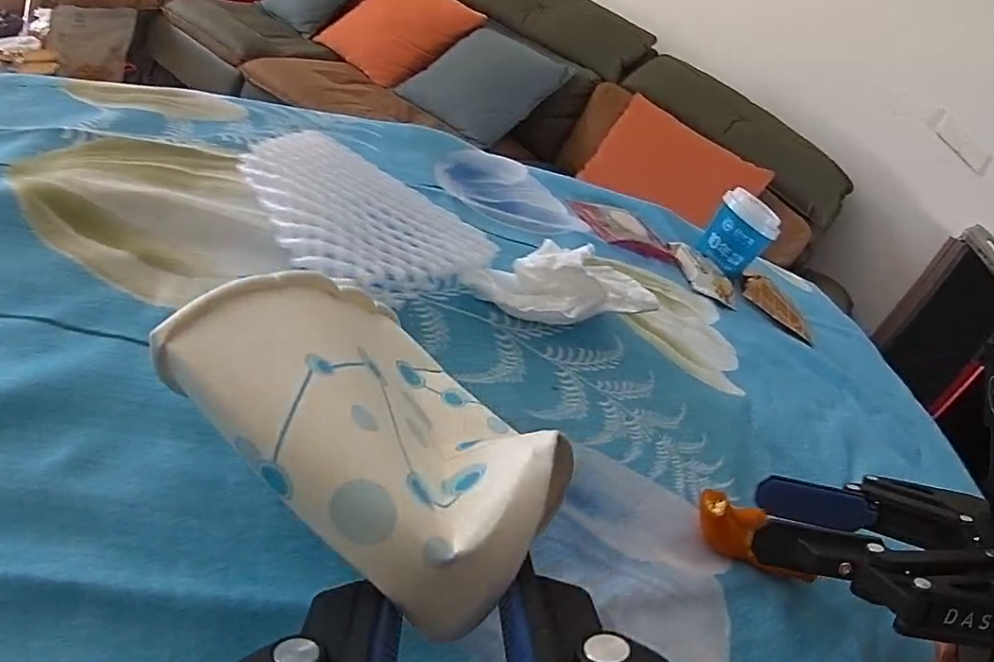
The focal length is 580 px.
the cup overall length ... 2.9 inches
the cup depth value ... 3.8 inches
